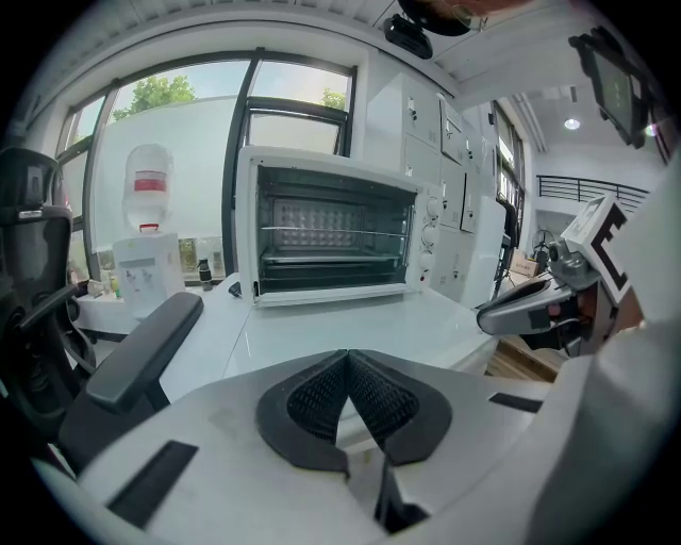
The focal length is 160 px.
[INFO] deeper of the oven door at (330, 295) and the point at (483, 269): The point at (483, 269).
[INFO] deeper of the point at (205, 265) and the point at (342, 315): The point at (205, 265).
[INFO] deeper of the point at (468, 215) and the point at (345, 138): The point at (345, 138).
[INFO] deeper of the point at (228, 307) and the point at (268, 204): The point at (268, 204).
